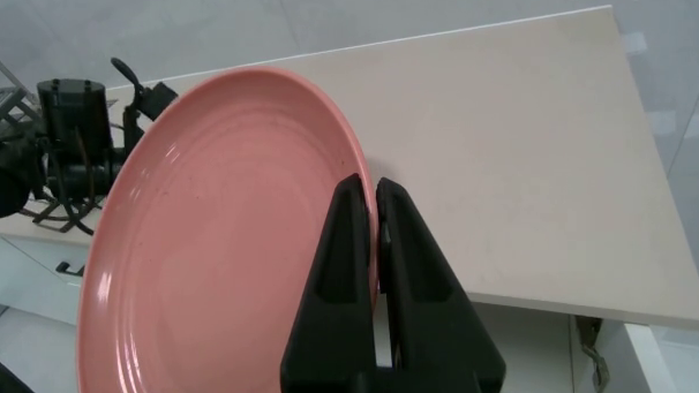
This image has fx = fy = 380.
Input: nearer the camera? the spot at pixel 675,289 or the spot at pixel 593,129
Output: The spot at pixel 675,289 is the nearer one.
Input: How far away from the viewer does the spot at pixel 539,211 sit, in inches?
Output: The camera is 15.4 inches from the spot at pixel 539,211.
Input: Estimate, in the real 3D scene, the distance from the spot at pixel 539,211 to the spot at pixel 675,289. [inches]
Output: It comes to 5.0 inches.
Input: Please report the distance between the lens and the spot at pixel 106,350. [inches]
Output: It's roughly 7.0 inches from the lens.
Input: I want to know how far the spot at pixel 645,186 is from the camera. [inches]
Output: Looks like 14.7 inches.
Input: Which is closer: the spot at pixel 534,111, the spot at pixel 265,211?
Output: The nearer one is the spot at pixel 265,211.
